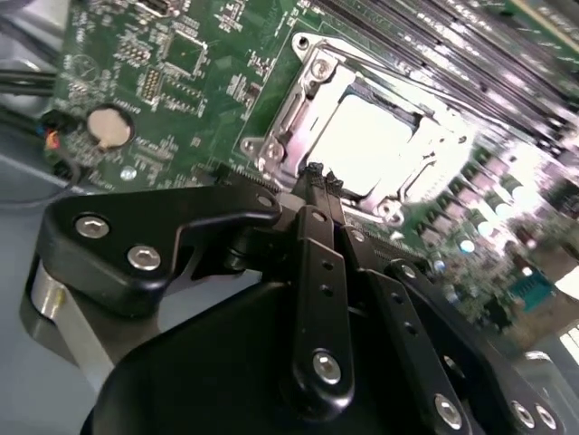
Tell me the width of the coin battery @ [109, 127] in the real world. approximately 2.3 centimetres
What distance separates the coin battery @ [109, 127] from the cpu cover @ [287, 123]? approximately 8.8 centimetres
